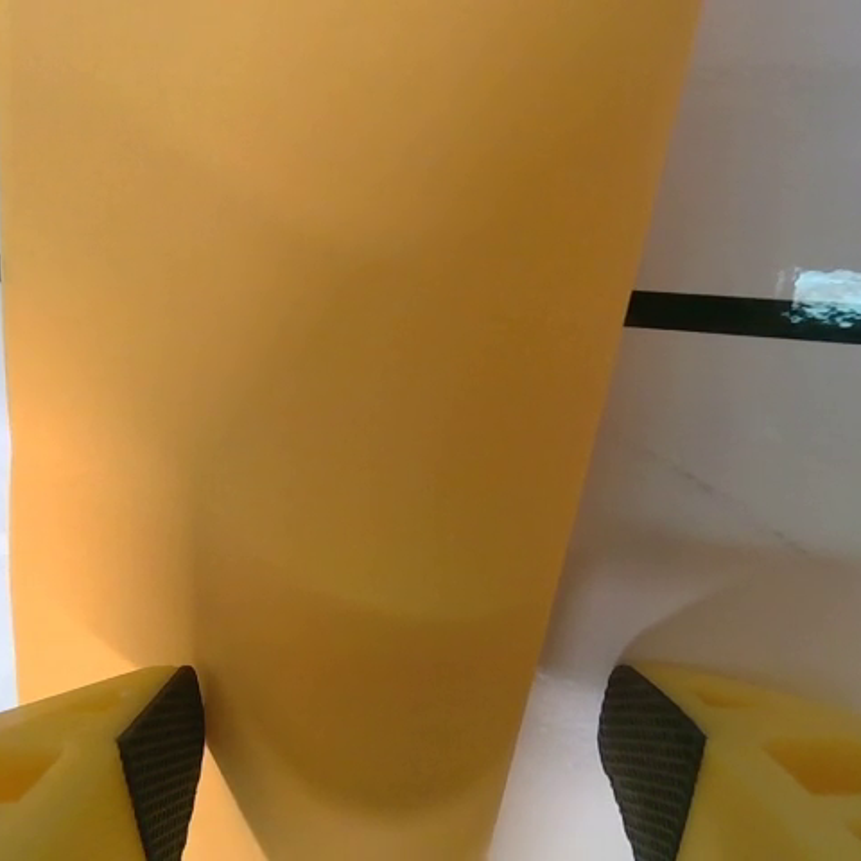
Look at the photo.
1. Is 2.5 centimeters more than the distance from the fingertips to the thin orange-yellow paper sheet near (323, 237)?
no
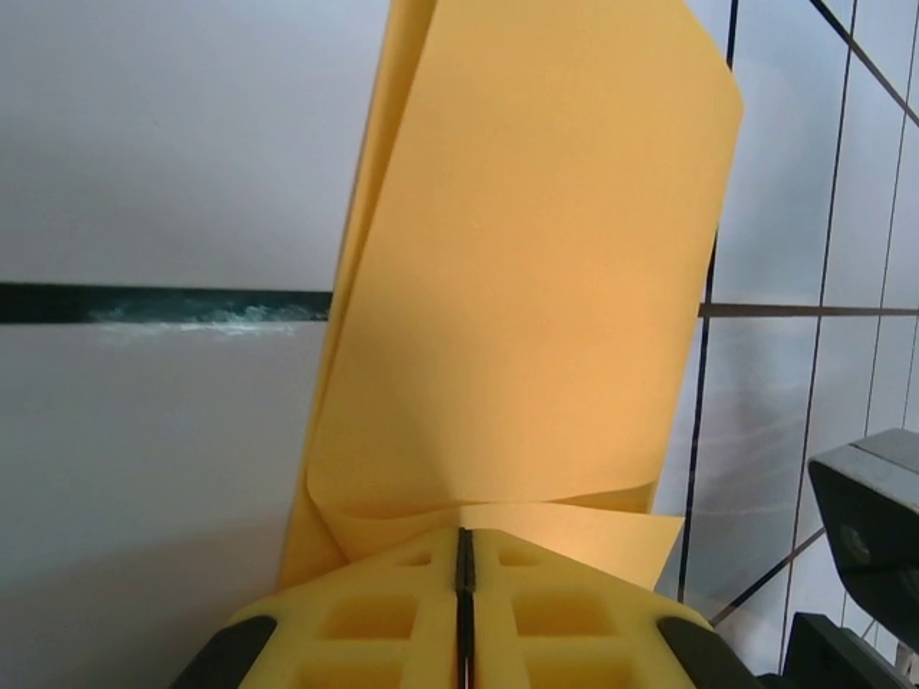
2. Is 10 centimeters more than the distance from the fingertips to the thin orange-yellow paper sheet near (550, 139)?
yes
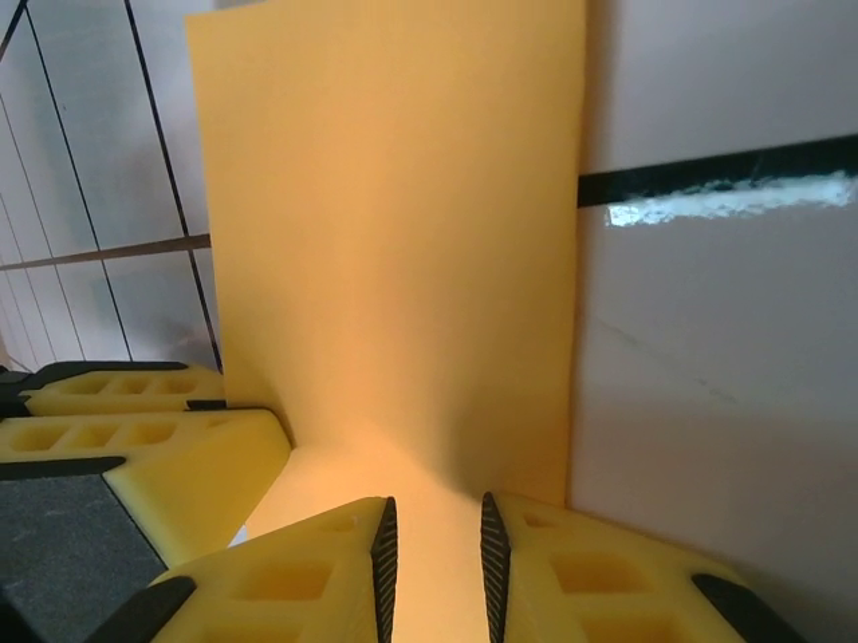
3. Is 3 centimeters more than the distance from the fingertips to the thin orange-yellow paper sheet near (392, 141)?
no
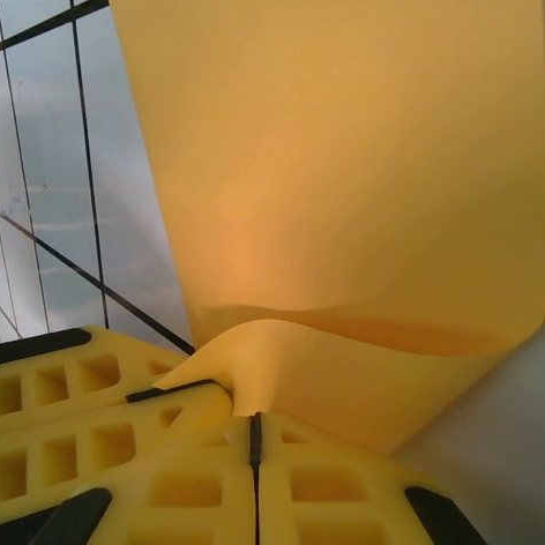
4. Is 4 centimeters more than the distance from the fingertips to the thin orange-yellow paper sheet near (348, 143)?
no
